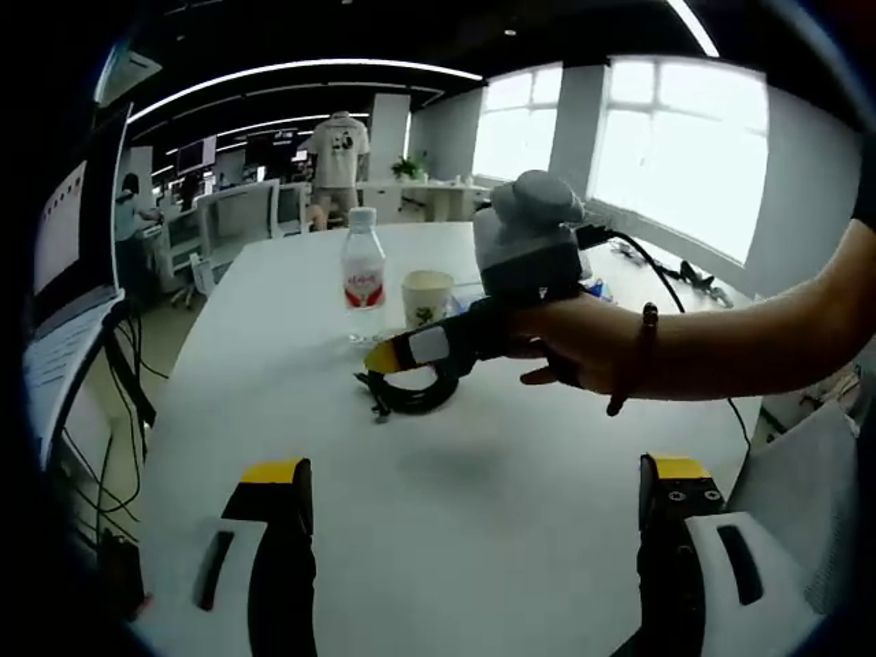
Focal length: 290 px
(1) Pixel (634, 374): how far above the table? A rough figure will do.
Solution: 14 cm
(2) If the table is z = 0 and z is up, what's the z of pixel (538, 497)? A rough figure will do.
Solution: 0 cm
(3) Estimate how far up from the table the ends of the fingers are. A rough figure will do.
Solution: 11 cm
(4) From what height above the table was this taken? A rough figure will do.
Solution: 22 cm
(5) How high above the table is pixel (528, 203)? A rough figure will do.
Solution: 21 cm
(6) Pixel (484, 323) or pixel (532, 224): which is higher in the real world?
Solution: pixel (532, 224)
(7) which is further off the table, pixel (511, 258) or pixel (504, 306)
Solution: pixel (511, 258)
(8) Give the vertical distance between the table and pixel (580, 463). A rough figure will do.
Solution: 0 cm
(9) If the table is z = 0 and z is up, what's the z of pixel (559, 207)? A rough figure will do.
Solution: 21 cm
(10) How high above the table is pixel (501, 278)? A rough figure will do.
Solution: 16 cm
